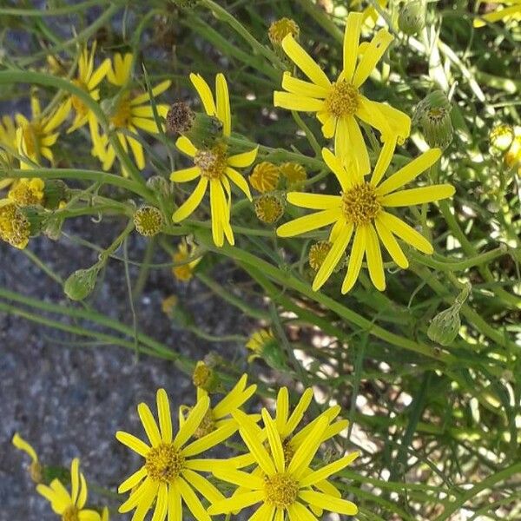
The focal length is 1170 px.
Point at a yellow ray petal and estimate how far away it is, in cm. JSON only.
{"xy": [418, 195], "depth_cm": 16.2}
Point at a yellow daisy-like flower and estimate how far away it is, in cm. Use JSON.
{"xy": [214, 165], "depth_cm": 17.2}
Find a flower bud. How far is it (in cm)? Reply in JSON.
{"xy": [448, 320], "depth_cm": 16.5}
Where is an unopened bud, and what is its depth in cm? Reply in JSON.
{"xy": [81, 283], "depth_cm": 17.1}
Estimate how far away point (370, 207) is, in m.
0.167
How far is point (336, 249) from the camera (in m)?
0.168
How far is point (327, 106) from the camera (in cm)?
16.9
